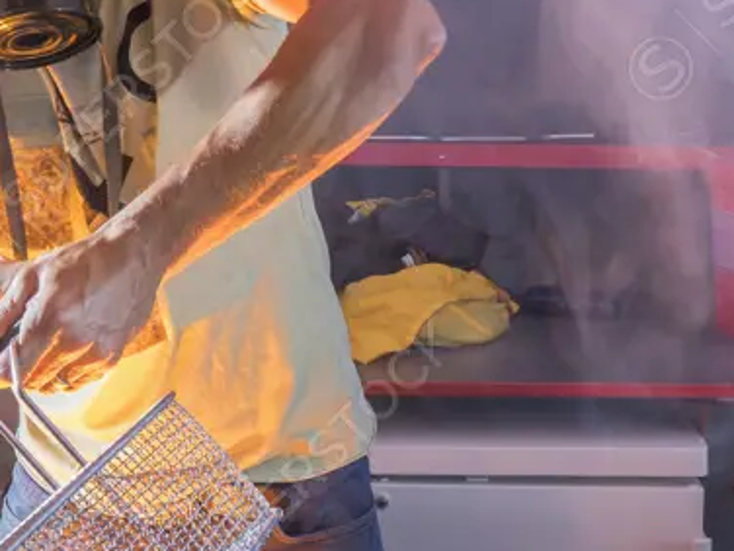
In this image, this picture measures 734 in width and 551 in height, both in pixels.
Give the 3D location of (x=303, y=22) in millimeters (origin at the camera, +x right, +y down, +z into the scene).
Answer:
(-58, -231, 1170)

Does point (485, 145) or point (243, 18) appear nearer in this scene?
point (243, 18)

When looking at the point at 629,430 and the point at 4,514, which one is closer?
the point at 4,514

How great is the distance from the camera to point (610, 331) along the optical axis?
2.92m

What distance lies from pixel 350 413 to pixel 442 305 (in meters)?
1.05

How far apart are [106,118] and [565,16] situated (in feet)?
5.84

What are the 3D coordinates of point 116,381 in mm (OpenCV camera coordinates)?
(-302, 126, 1559)

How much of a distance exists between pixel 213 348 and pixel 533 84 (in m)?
1.66

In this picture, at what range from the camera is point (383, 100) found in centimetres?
116

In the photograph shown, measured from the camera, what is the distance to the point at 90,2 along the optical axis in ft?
4.07

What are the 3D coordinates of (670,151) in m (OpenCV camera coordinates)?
(0.62, -0.26, 2.69)

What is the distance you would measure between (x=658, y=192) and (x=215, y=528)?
7.12 feet

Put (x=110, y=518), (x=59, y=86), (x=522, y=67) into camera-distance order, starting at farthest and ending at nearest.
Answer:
(x=522, y=67) > (x=59, y=86) > (x=110, y=518)

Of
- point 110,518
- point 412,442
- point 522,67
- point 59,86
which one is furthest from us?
point 522,67

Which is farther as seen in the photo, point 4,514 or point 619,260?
point 619,260

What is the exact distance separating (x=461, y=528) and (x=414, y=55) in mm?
1578

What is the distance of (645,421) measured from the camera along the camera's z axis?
2745 millimetres

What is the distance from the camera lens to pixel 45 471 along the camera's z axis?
4.89ft

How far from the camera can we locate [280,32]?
5.10ft

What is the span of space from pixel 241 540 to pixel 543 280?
207 centimetres

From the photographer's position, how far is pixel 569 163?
8.75 ft

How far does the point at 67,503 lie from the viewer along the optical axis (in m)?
0.90

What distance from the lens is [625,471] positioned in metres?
2.61
